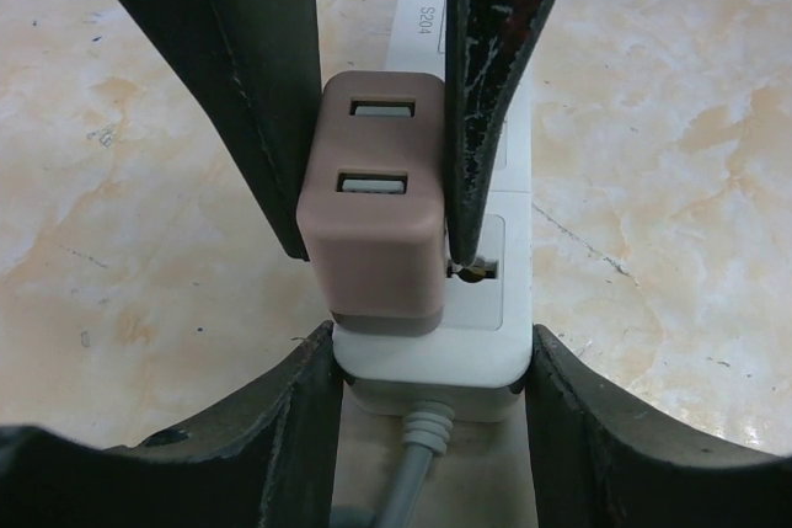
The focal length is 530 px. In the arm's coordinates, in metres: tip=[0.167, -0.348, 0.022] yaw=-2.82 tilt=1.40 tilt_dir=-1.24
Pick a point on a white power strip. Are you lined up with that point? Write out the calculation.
White power strip: at (456, 366)
Where the gripper would land if lowered straight down: (434, 336)
Error right in the picture ≈ 0.007 m
Error up in the picture ≈ -0.016 m
Picture right, in the arm's axes = (cos(yaw), sin(yaw)) = (cos(-2.82), sin(-2.82)) = (-0.949, -0.316)
Picture up, in the arm's axes = (-sin(yaw), cos(yaw)) = (0.316, -0.949)
Move = error right × picture right + error up × picture up = 0.007 × (-0.949, -0.316) + (-0.016) × (0.316, -0.949) = (-0.012, 0.013) m
Target = tip + move = (0.167, -0.348) + (-0.012, 0.013) = (0.155, -0.335) m
Length of the move = √((-0.012)² + 0.013²) = 0.018 m
Lined up (within 0.02 m)? 0.018 < 0.02, so yes
